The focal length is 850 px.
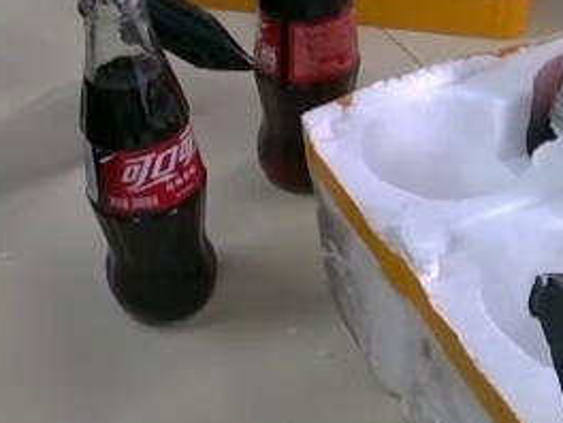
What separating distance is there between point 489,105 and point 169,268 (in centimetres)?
15.5

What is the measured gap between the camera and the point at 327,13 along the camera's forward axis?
412mm

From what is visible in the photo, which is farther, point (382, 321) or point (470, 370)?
point (382, 321)

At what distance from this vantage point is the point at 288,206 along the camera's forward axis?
1.548ft

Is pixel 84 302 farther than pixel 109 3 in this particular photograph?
Yes

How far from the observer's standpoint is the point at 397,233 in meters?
0.320

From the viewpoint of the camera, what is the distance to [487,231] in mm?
323

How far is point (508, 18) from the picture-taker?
22.93 inches

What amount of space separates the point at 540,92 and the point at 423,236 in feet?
0.370

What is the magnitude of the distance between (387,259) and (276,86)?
14.7 cm

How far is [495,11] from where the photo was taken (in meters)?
0.579

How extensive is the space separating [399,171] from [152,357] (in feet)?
0.463

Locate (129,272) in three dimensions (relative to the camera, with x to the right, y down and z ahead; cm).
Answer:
(-7.0, 2.8, 38.4)

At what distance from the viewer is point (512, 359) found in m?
0.274

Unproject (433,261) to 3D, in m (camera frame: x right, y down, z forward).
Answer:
(0.052, 0.018, 0.310)

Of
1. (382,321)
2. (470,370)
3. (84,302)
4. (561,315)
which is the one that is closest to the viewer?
(561,315)

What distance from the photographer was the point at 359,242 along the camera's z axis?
0.344 metres

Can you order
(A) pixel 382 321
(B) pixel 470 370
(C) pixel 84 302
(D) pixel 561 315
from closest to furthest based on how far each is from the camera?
1. (D) pixel 561 315
2. (B) pixel 470 370
3. (A) pixel 382 321
4. (C) pixel 84 302

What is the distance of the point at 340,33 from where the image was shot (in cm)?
42.1

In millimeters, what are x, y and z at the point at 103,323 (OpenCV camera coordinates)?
(-88, 56, 413)

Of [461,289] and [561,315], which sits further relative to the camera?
[461,289]

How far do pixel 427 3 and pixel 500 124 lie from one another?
0.224 m

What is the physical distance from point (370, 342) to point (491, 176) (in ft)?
0.284
